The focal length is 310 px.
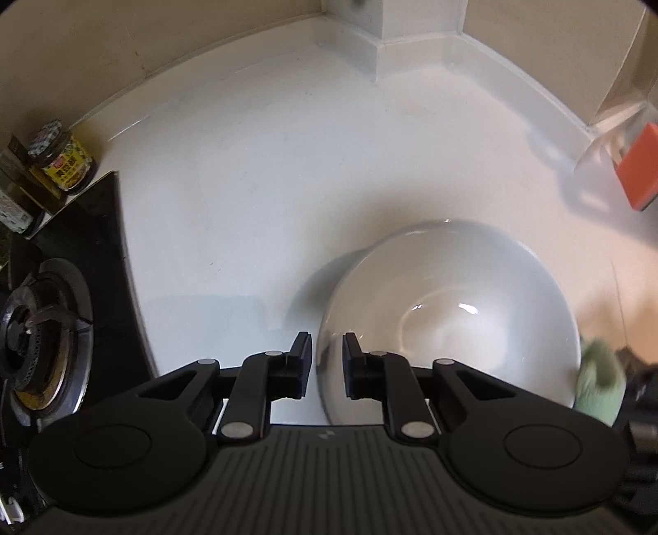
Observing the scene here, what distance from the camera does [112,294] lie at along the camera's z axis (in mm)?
228

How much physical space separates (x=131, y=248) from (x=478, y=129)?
0.398 meters

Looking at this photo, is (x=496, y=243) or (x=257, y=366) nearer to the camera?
(x=257, y=366)

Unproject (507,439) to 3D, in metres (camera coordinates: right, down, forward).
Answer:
(0.037, 0.036, 0.052)

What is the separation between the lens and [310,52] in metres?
0.384

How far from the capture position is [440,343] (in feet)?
0.637

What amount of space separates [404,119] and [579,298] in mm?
263

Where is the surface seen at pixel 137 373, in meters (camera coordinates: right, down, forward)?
(-0.160, 0.080, 0.200)

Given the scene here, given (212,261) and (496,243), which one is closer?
(496,243)

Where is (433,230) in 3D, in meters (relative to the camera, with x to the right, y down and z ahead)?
(0.058, -0.025, 0.173)

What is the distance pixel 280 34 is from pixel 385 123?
25.6 cm

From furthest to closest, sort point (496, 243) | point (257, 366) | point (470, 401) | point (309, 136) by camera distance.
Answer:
point (309, 136)
point (496, 243)
point (257, 366)
point (470, 401)

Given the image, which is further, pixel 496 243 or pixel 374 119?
pixel 374 119

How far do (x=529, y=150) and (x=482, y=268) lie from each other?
0.225m

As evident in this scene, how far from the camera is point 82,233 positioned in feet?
0.850

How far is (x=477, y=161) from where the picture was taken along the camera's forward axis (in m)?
0.281

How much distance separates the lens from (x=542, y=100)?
288 millimetres

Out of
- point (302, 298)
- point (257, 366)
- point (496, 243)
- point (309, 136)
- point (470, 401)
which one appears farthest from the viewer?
point (309, 136)

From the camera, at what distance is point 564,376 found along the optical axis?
0.480ft

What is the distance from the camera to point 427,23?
0.300m

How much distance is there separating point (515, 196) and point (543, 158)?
0.093 meters

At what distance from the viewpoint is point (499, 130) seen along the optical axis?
0.991ft
